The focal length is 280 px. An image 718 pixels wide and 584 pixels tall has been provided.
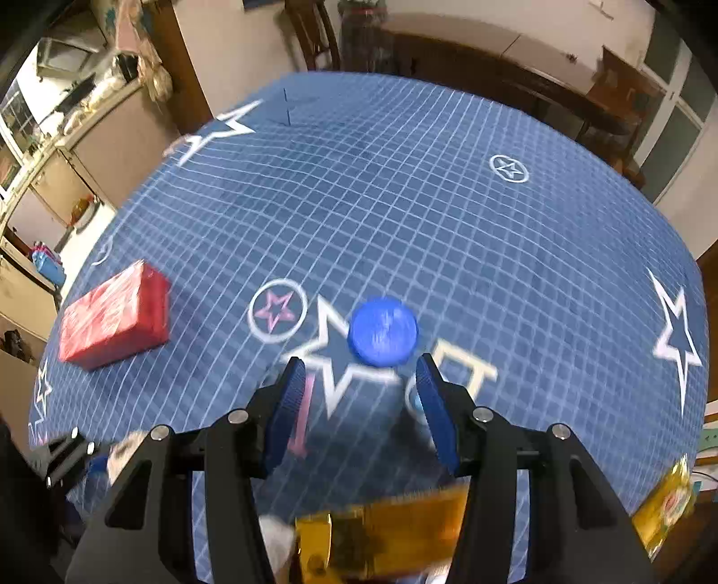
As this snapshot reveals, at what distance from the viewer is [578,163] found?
0.638 ft

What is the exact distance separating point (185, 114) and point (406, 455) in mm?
1289

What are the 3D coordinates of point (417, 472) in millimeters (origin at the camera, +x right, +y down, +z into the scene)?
(27, 85, 114)

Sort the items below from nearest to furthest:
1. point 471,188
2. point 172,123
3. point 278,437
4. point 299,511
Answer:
point 278,437 < point 299,511 < point 471,188 < point 172,123

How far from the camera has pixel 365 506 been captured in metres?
0.101

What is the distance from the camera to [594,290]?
144 mm

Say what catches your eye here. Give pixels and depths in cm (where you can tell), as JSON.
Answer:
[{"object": "gold wrapper", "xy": [664, 508]}, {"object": "gold box", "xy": [382, 535], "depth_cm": 9.0}, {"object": "blue bottle cap", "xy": [383, 331], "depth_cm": 13.4}]

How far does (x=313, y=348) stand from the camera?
0.471 ft

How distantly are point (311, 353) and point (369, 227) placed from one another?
0.086 metres

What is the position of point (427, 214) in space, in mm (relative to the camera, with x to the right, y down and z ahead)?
(44, -56, 175)

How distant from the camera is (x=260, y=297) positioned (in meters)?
0.158

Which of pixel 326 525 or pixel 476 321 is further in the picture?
pixel 476 321

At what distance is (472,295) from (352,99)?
0.819 feet

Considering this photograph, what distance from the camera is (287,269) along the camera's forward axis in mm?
164

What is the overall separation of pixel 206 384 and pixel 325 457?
80mm

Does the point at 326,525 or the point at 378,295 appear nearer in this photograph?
the point at 326,525

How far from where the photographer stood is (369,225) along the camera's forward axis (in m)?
0.174

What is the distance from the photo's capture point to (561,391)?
12.2 centimetres
